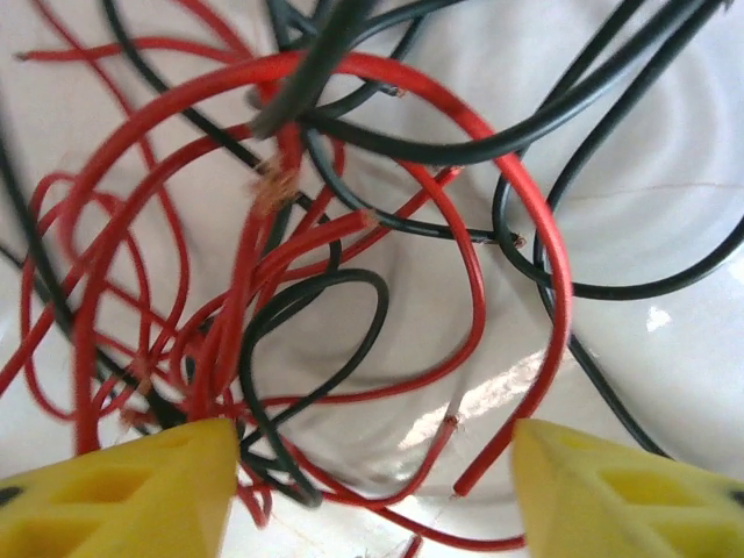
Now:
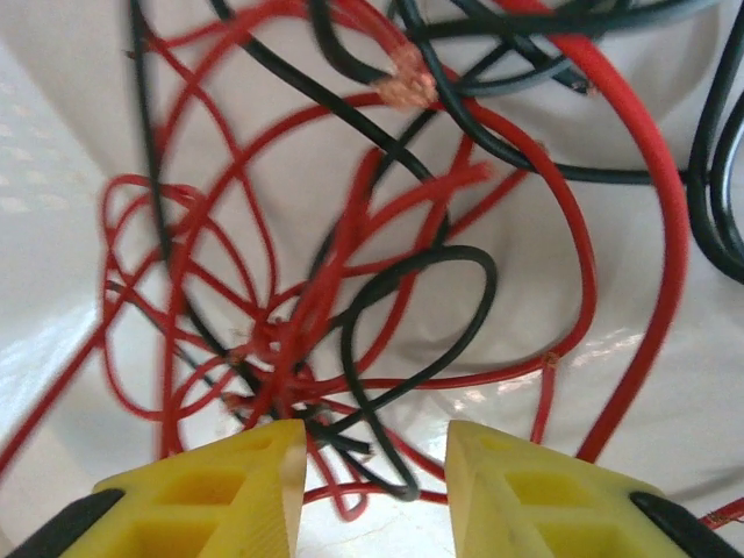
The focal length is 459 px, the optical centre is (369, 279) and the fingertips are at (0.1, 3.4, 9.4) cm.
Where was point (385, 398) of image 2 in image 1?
[286, 414]
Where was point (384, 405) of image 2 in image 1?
[285, 421]
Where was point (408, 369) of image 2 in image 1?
[309, 383]
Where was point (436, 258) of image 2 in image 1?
[332, 281]
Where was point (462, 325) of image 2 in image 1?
[358, 339]
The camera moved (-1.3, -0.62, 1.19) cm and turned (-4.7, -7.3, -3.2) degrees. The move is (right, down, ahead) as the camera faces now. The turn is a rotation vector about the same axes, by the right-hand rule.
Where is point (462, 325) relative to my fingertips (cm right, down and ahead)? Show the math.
Match in image 1: (358, 339)
Lens distortion: small
Without the rotation = (358, 339) rotated by (4.7, 7.3, 3.2) degrees = (414, 302)
Disparity in x = 414 - 462 = -48 px
Pixels from centre = 414 - 369 = 45 px
Depth = (focal length × move right - pixels from centre × move ahead) / disparity = (459 × (-1.3) - 45 × 1.19) / (-48) = (-596.7 - 53.55) / (-48) = -650.25 / (-48) = 13.5 cm
Right of the camera = (x - centre x) × depth / focal length = (462 - 369) × 13.5 / 459 = 2.7 cm
Down from the camera = (y - centre y) × depth / focal length = (325 - 279) × 13.5 / 459 = 1.4 cm
Offset = (right, down, depth) - fingertips = (2.7, 1.4, 13.5) - (0.1, 3.4, 9.4) = (2.6, -2.0, 4.1) cm
Between the fingers? no
